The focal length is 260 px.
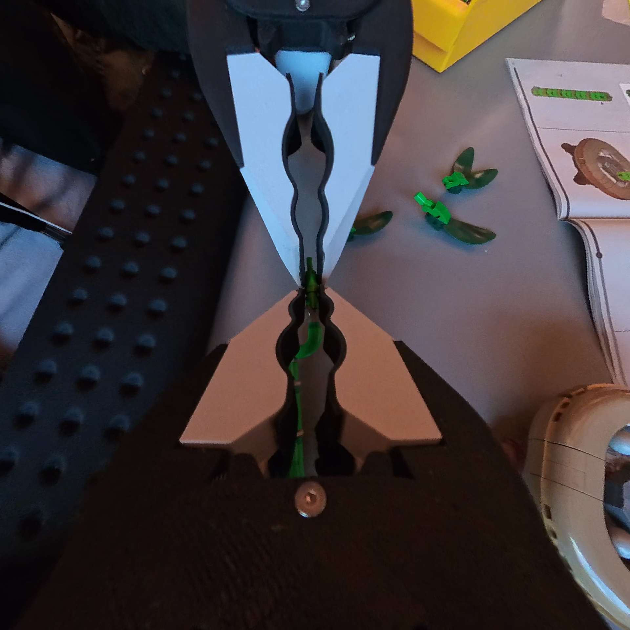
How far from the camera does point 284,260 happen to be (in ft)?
0.470

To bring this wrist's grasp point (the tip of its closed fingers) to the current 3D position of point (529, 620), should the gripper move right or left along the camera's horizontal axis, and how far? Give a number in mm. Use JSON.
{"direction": "right", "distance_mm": 32}

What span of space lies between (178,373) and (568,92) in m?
0.432

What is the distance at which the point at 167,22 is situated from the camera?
0.205 m

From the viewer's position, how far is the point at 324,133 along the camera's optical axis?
0.403 ft

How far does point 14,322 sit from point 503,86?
0.477 m

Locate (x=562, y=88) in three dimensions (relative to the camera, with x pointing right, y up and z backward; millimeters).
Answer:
(247, 226, -264)

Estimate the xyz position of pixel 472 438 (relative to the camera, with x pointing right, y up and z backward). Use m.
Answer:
(0.038, -0.030, -0.065)

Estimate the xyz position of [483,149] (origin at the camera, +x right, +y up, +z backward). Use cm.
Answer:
(15.0, 14.8, -23.6)

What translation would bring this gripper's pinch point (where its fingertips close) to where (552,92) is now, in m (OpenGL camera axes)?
(0.236, 0.207, -0.108)

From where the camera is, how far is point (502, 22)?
0.273m

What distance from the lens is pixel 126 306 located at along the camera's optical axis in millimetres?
154

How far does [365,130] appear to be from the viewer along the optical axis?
0.119m

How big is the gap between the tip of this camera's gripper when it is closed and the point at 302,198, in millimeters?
98

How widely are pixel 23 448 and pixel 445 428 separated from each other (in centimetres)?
19.2

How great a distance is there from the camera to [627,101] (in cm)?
26.4

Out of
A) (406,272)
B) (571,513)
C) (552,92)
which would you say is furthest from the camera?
(552,92)

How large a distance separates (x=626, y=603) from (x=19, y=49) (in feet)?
1.392

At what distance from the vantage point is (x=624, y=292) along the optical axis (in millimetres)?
192

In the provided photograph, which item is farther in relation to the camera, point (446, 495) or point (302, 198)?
point (302, 198)

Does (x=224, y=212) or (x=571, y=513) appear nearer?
(x=571, y=513)

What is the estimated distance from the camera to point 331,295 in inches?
4.86

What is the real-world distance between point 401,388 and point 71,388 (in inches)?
6.59

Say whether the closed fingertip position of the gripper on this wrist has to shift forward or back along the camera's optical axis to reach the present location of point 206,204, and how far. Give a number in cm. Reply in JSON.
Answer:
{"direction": "forward", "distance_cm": 2.5}

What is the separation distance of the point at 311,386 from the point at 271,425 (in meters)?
0.102

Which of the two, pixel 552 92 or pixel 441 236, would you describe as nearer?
pixel 441 236

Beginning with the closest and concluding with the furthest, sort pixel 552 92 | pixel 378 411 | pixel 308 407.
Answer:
pixel 378 411 → pixel 308 407 → pixel 552 92
